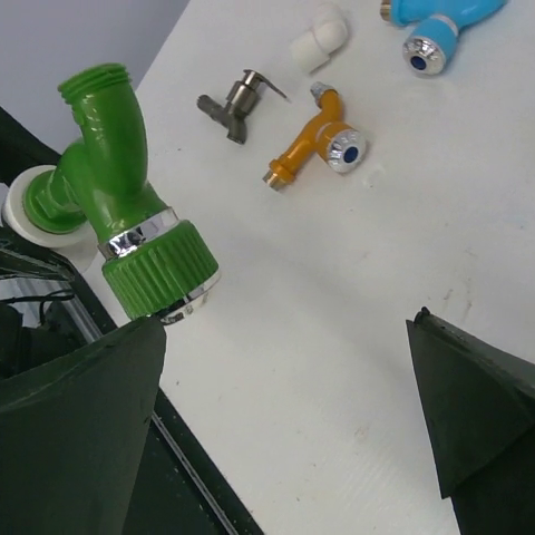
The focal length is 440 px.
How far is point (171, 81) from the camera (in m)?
0.622
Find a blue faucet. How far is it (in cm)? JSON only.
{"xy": [430, 45], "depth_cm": 34.4}
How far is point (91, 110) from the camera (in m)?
0.120
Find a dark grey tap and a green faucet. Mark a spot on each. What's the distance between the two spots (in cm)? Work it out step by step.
Dark grey tap: pixel (242, 97), depth ≈ 48.1 cm
Green faucet: pixel (161, 270), depth ≈ 14.1 cm
Offset in the image plane ≈ 19.4 cm
Depth offset = 48.1 - 14.1 = 34.0 cm
Total distance = sqrt(offset in the image plane^2 + depth offset^2) = sqrt(19.4^2 + 34.0^2) = 39.1 cm
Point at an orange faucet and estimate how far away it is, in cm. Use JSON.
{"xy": [339, 144], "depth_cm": 36.6}
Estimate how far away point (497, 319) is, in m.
0.290
